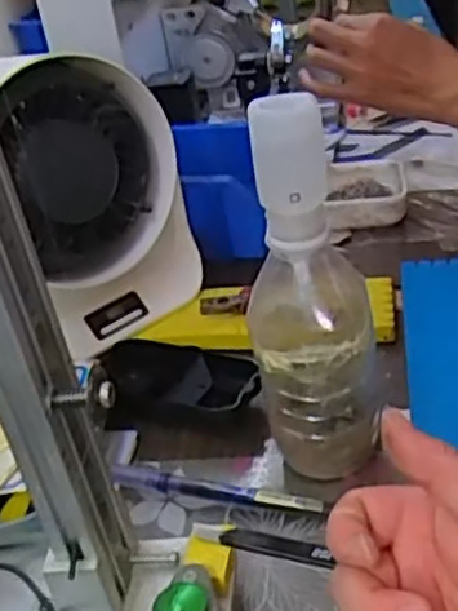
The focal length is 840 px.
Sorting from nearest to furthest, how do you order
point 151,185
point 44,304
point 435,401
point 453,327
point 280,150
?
point 44,304, point 280,150, point 435,401, point 453,327, point 151,185

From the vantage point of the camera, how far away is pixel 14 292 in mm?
322

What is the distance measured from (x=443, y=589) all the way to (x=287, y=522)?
144 millimetres

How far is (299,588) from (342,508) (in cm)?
10.8

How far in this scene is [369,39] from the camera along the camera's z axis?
0.674 m

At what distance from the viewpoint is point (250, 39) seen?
32.43 inches

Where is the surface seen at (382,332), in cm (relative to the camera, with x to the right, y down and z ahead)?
(10.6, 1.9, 57.5)

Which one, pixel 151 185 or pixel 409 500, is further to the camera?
pixel 151 185

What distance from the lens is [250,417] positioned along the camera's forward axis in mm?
544

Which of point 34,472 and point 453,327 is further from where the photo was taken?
point 453,327

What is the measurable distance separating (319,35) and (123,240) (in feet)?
0.813

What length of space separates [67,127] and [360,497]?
0.332 meters

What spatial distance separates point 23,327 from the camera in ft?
1.073

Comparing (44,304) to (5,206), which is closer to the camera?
(5,206)

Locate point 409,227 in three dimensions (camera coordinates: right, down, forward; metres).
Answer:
(0.154, -0.066, 0.703)

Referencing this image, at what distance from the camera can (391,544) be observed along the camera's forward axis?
1.099 feet

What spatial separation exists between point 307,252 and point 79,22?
438mm

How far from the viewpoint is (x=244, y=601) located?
43.2cm

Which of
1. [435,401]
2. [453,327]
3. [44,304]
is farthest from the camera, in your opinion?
[453,327]

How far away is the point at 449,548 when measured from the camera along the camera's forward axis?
321 millimetres

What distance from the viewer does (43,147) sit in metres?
0.549

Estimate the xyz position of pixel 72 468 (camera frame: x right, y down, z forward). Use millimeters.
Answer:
(-64, 68, 361)

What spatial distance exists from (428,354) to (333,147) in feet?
1.170
